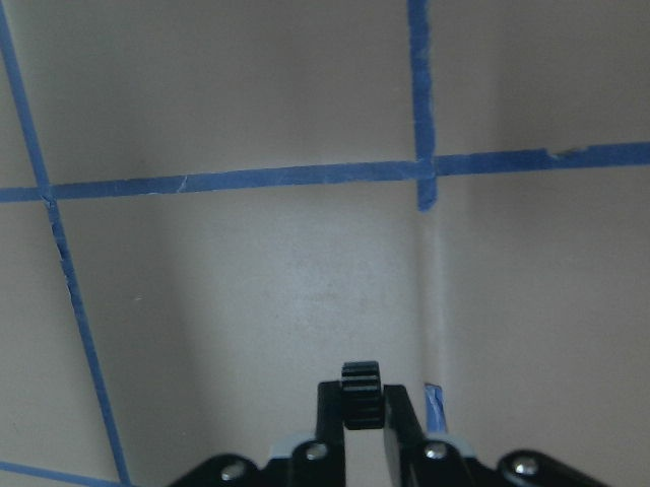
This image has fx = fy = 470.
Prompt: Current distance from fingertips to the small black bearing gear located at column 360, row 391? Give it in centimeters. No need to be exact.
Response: 2 cm

